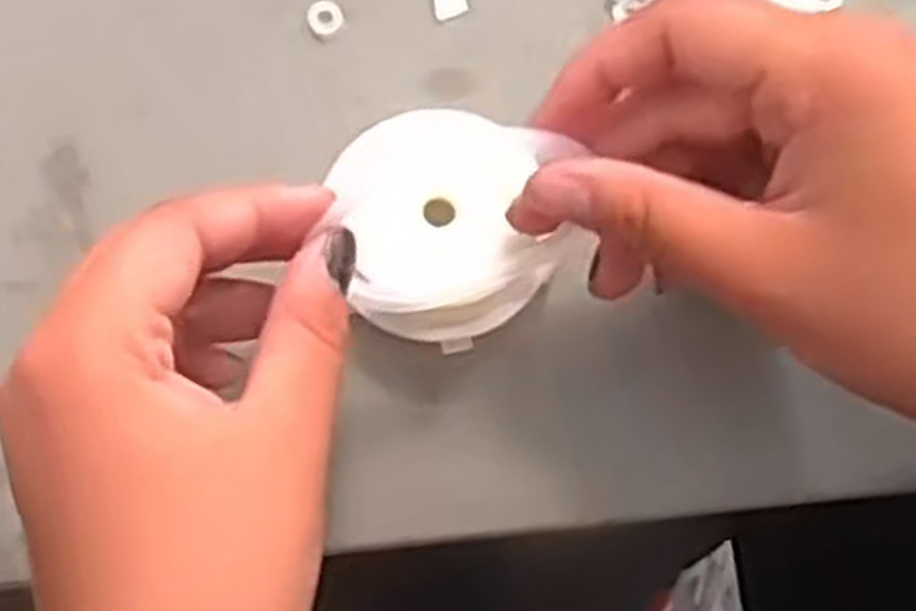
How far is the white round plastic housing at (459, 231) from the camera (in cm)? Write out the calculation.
Endpoints: (329, 229), (569, 231)
Real span ≈ 6.0 cm
Apparent span = sqrt((569 - 329)^2 + (231 - 229)^2) = 240 px
Focal length ≈ 1240 px
Depth = focal length * real span / apparent span = 1240 * 6.0 / 240 = 31.0 cm
